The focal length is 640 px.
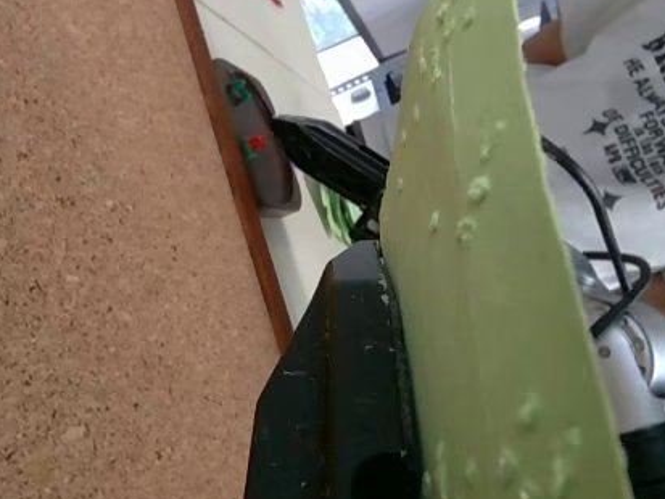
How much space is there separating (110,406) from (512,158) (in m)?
0.144

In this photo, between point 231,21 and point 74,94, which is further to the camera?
point 231,21

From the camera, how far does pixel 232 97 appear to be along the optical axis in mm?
336

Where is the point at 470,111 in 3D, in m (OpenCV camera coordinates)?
(0.014, -0.014, 0.064)

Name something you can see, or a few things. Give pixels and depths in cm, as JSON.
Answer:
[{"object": "green note", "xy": [493, 276], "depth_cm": 5.9}]

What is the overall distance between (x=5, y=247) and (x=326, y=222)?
1.094 feet

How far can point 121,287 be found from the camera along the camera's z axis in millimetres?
191

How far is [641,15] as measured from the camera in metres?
0.804

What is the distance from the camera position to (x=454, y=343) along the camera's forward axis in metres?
0.062

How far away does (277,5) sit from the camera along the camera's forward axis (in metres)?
0.553

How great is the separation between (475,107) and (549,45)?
89.2 cm

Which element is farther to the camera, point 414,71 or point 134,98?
point 134,98

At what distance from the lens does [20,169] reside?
164 mm

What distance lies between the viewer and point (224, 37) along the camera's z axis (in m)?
0.376

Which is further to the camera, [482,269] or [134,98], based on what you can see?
[134,98]

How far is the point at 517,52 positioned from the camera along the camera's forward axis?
61 mm

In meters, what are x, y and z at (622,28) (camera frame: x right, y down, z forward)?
(0.377, -0.289, 0.809)

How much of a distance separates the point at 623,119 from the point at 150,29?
67.1cm
